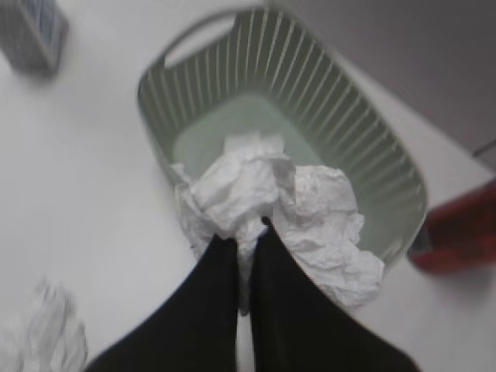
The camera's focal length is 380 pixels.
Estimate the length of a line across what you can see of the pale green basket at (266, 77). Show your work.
Real size ≈ 23.7 cm
Opposite edges: (153, 64), (418, 172)
Size in pixels = √((418 - 153)² + (172 - 64)²) = 286 px
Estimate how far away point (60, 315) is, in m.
0.30
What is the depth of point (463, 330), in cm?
32.9
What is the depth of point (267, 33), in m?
0.36
